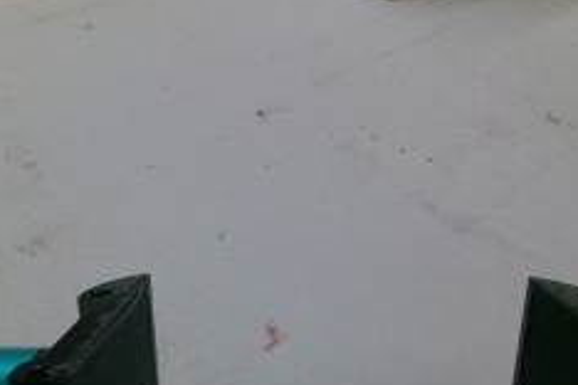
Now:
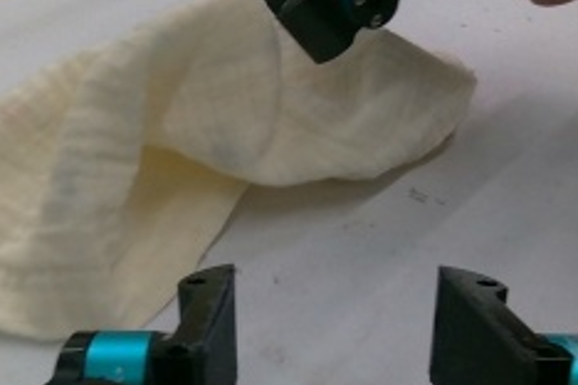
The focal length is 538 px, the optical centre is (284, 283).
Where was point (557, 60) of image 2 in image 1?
out of view
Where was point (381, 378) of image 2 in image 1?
[511, 237]
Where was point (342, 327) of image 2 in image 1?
[481, 201]
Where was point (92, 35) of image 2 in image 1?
out of view
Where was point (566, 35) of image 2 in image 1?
out of view
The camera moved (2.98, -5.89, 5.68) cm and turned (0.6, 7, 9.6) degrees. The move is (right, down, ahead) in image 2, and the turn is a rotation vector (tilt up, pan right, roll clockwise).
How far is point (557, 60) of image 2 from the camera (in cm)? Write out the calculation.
In image 1: out of view, so can't triangulate
Depth by eye: about 29.5 cm
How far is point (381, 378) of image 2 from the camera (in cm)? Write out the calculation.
In image 1: (511, 237)
Lens distortion: small
Corrected for the turn = (511, 237) rotated by (-0.6, -7, -9.6) degrees = (427, 214)
Parallax in y = 214 - 378 = -164 px
Pixels from centre = 214 - 283 = -69 px
Depth = (focal length * move down - pixels from centre * move ahead) / parallax = (538 * (-5.89) - (-69) * 5.68) / (-164) = (-3168.82 - (-391.92)) / (-164) = -2776.9 / (-164) = 16.9 cm
